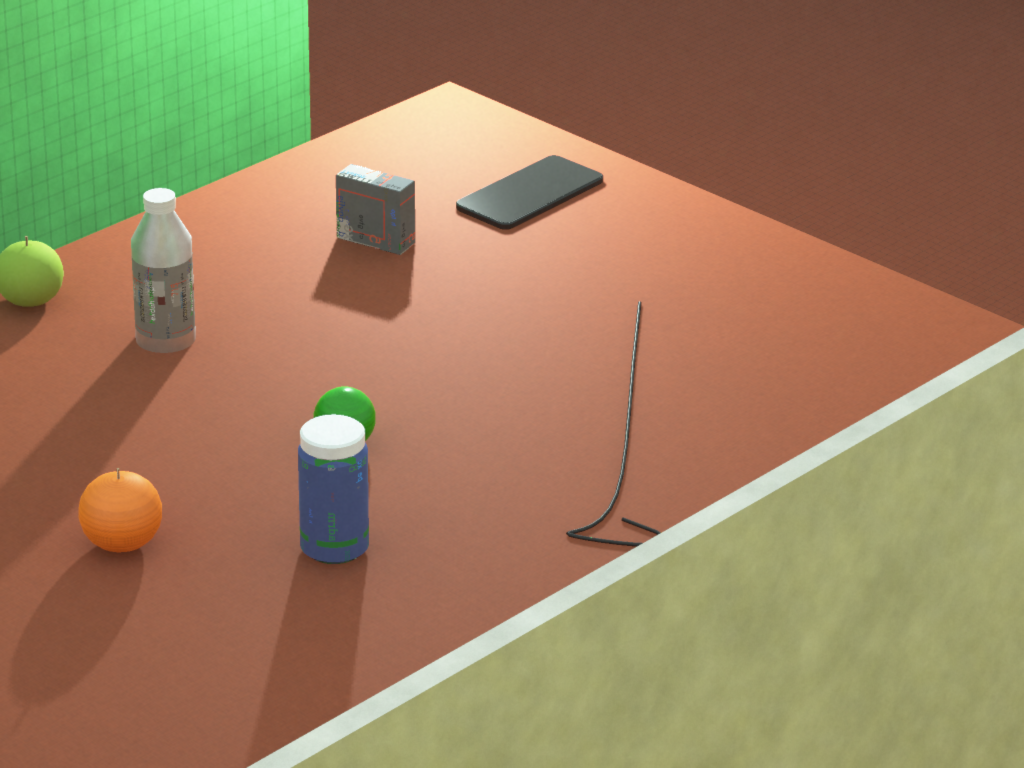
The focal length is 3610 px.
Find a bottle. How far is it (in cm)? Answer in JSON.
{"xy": [162, 277], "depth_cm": 342.8}
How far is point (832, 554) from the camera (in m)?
2.699
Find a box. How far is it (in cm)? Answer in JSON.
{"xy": [375, 209], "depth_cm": 363.7}
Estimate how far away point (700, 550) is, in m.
2.568
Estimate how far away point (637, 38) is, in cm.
559.5
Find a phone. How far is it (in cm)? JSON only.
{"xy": [529, 192], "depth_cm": 375.3}
